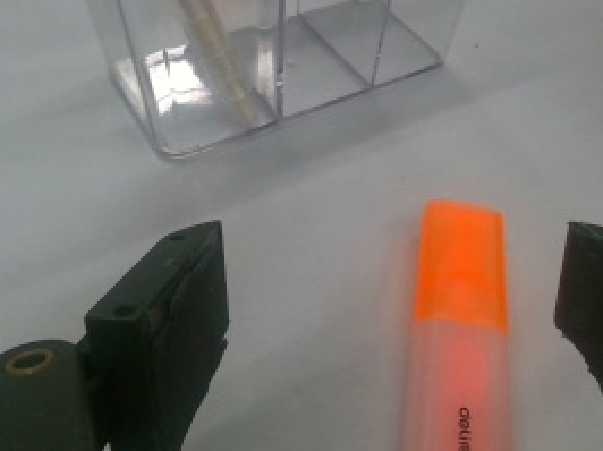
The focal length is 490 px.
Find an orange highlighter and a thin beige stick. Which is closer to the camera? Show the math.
Orange highlighter: pixel (456, 359), depth ≈ 11.6 cm
Thin beige stick: pixel (211, 48), depth ≈ 13.9 cm
Compare the depths: 11.6 < 13.9
Answer: orange highlighter
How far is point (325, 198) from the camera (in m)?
0.162
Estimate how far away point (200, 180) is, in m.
0.161
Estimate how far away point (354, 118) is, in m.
0.186
